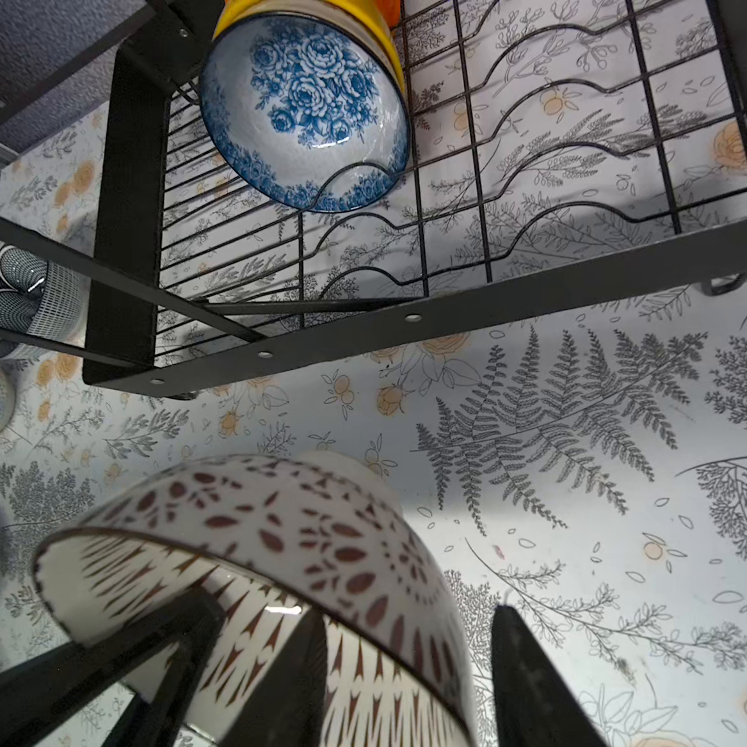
The blue-flowered bowl seen at x=303, y=100 is positioned to the gripper's left.
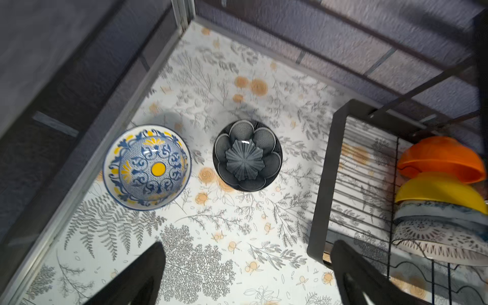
The orange bowl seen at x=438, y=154 is positioned to the gripper's right.
